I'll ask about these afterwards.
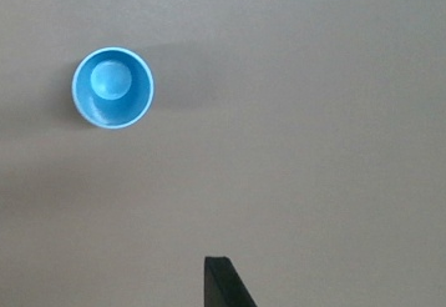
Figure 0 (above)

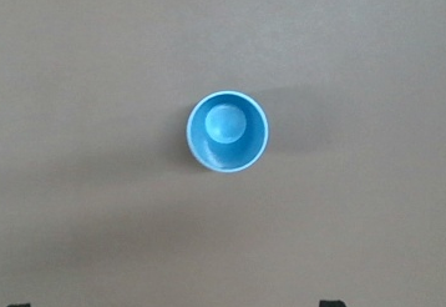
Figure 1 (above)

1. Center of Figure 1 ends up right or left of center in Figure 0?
left
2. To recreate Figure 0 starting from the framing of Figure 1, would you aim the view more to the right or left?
right
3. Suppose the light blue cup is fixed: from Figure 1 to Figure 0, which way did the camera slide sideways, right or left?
right
